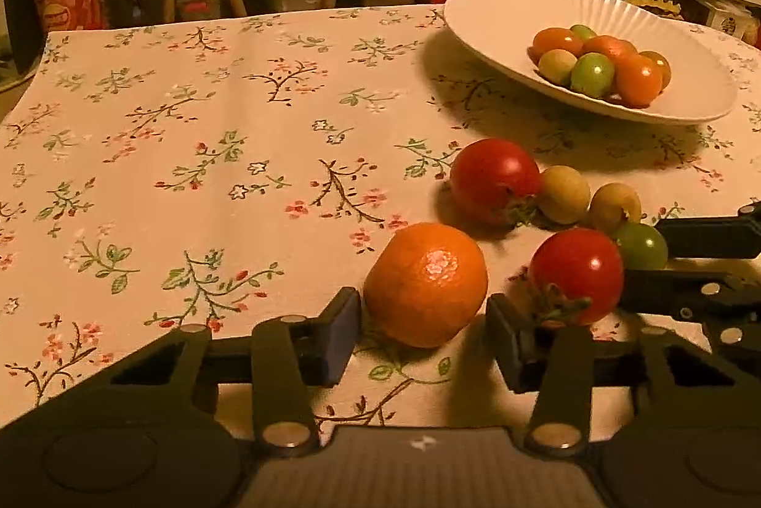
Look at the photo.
Would taping a card over the right half of the image leave the red tomato at column 578, row 262 mostly uncovered? no
Is the claim 'the green tomato at column 591, row 78 is nearer the camera than the red tomato at column 578, row 262' false? yes
To slide the white plate at column 496, row 20 away from the centre of the photo, which side of it should I push, left or right? left
Starting at the green tomato at column 591, row 78 and applying the offset to the orange fruit at column 424, row 290 twice, on which side of the orange fruit at column 424, row 290 do you land, left or right? left
